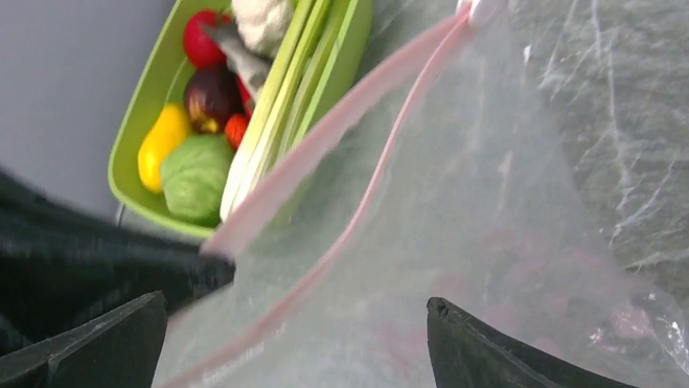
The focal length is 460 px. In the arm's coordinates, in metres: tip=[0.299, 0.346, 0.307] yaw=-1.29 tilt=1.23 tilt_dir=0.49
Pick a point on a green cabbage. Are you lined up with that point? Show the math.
Green cabbage: pixel (196, 165)
Where the gripper would land if lowered straight down: (477, 357)
Gap right in the image: about -0.257 m
Gap up in the image: about 0.207 m
Image right, in the arm's axes = (cos(yaw), sin(yaw)) = (cos(-1.29), sin(-1.29)) = (0.277, -0.961)
Image up, in the arm's axes = (-sin(yaw), cos(yaw)) = (0.961, 0.277)
Move = gap right * image right + gap up * image up = -0.257 * (0.277, -0.961) + 0.207 * (0.961, 0.277) = (0.128, 0.304) m
New position = tip + move = (0.299, 0.346) + (0.128, 0.304) = (0.427, 0.650) m
Distance to move = sqrt(0.128^2 + 0.304^2) = 0.330 m
Lined up (within 0.02 m)? 0.330 >= 0.02, so no
